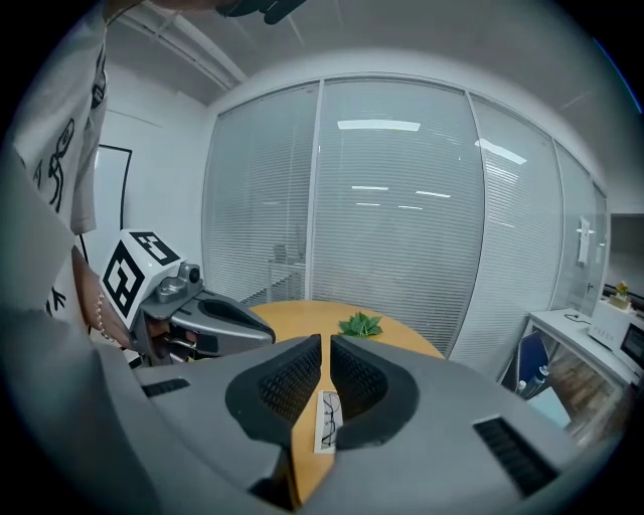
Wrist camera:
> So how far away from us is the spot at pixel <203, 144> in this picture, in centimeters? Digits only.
118.5
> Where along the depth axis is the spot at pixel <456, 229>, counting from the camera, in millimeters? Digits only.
771
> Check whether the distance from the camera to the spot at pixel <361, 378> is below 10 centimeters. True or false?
true
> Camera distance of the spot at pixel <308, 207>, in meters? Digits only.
1.005
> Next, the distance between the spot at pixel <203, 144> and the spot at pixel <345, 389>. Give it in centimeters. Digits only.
220.4
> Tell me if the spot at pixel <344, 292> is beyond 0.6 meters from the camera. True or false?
true
